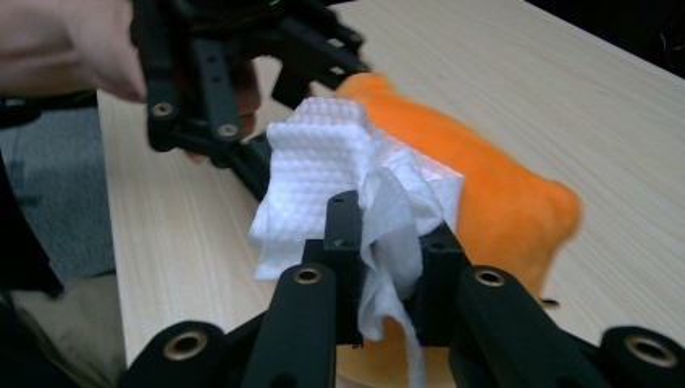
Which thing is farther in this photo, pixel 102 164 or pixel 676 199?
pixel 102 164

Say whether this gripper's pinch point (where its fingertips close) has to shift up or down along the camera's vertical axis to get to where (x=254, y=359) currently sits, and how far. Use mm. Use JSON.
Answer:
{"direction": "down", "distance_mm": 17}

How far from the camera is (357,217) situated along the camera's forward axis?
0.280 ft

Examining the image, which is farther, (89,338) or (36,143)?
(36,143)

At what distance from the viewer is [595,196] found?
281mm

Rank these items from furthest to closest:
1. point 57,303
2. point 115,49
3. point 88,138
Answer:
1. point 88,138
2. point 57,303
3. point 115,49

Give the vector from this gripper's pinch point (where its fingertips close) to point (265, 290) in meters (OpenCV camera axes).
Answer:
(-0.058, 0.055, 0.112)

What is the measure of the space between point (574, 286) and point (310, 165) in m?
0.22

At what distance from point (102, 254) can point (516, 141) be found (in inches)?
44.14

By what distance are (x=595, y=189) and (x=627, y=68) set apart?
9.09 inches

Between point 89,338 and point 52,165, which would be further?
point 52,165

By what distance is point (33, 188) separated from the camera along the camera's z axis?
118.1 centimetres

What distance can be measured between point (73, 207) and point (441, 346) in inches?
54.02

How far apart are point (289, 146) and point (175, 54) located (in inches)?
2.95

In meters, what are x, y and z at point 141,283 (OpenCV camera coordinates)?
(-0.130, 0.058, 0.225)

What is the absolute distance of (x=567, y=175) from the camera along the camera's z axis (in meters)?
0.30

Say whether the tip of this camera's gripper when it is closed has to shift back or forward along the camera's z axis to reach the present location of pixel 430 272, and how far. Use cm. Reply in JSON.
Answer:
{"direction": "back", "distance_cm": 3.7}

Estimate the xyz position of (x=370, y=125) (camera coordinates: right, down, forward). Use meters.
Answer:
(0.010, -0.024, 0.123)

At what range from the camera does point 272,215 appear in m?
0.10

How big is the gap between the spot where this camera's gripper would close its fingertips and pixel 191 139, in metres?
0.07

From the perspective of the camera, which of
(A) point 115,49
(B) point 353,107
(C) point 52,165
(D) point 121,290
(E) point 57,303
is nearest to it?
(B) point 353,107

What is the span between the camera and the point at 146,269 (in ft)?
0.76

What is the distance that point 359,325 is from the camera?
0.08 metres

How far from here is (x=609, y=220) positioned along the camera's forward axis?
0.872 feet

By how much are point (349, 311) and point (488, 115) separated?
32.4cm

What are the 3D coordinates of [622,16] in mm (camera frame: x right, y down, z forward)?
(987, -622, 1228)

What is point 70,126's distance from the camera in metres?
1.39
